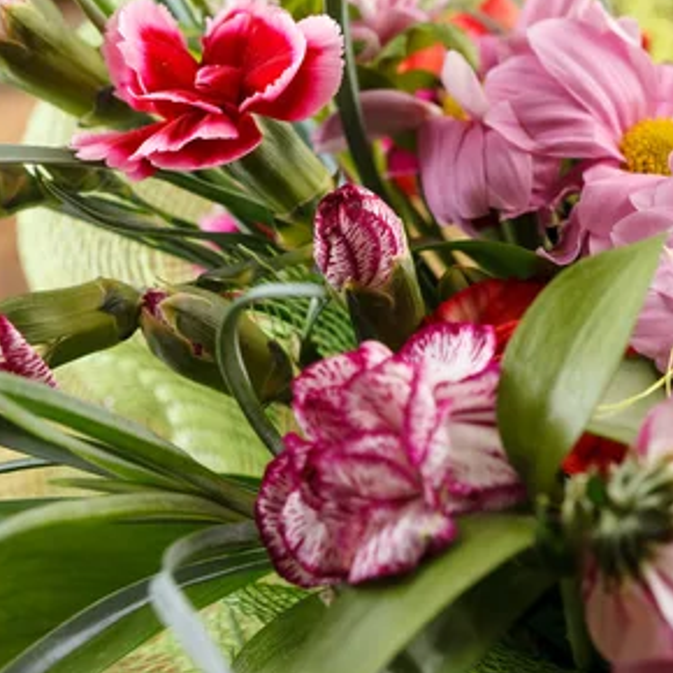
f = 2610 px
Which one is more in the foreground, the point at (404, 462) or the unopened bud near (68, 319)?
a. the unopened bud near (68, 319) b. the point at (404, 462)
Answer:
b.
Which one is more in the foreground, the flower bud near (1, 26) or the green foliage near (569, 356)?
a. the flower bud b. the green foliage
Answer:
b.
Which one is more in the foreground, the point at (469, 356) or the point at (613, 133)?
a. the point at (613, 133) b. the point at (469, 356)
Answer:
b.
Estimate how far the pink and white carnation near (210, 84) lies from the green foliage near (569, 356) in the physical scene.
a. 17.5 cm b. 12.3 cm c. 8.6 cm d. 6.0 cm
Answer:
c.
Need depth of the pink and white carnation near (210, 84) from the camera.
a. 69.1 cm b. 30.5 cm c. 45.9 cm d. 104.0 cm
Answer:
c.
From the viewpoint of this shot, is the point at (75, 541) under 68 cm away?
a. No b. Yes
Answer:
b.
